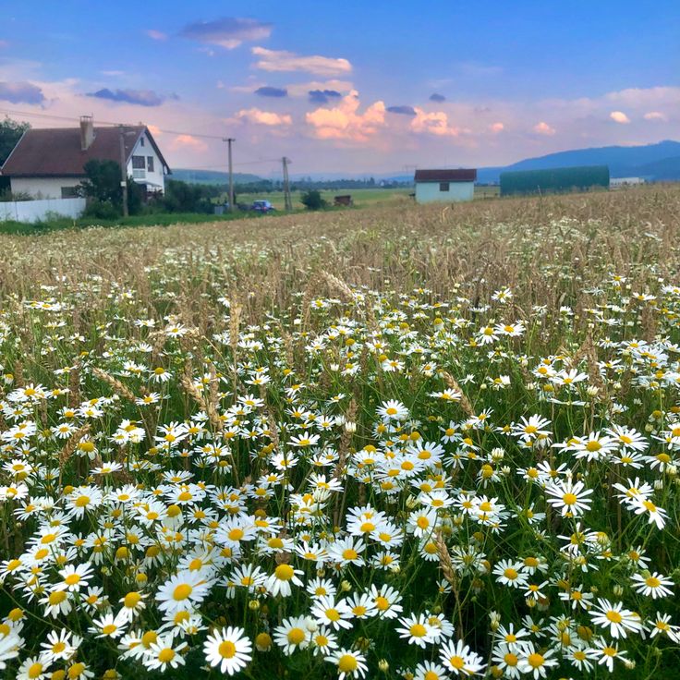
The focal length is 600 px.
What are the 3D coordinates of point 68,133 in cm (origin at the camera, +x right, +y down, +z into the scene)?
(-2356, -1794, 5247)

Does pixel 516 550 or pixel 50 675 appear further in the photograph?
pixel 516 550

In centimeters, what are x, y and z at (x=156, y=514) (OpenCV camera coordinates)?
(-57, 54, 186)

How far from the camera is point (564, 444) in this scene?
198cm

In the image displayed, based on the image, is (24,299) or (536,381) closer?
(536,381)

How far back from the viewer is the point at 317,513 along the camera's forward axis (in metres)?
1.84

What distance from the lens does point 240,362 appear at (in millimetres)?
3602

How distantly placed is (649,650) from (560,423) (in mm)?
1302

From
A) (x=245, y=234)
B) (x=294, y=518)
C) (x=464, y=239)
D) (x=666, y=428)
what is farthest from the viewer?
(x=245, y=234)

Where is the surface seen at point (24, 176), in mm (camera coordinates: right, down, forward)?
(-26047, -13538, 49844)

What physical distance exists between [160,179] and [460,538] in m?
59.5

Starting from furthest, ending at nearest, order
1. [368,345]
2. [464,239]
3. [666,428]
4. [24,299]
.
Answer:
1. [464,239]
2. [24,299]
3. [368,345]
4. [666,428]

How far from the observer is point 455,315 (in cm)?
392

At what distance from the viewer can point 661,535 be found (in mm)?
2041

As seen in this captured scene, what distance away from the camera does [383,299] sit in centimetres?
457

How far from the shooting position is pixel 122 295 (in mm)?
4777

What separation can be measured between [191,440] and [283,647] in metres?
1.12

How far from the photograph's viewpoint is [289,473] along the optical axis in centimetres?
240

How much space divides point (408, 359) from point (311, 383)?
738mm

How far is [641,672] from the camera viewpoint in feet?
5.03

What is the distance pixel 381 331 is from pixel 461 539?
179 centimetres

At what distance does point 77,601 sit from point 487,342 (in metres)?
2.42

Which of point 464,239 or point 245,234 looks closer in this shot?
point 464,239
